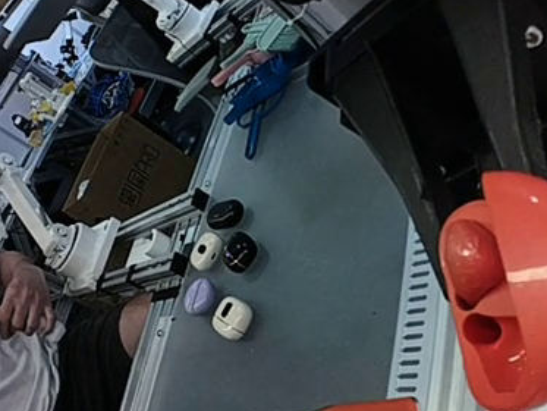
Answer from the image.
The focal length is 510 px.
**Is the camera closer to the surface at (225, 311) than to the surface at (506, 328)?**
No.

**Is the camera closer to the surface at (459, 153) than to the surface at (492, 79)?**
No.

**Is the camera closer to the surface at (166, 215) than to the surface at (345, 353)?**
No.

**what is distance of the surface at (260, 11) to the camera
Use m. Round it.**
1.08

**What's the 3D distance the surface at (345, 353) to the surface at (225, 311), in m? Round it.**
0.17

